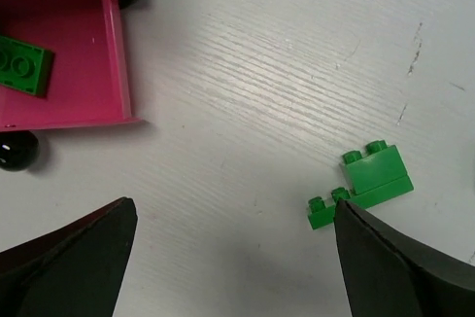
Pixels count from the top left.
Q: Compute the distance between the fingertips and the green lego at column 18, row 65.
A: About 0.207 m.
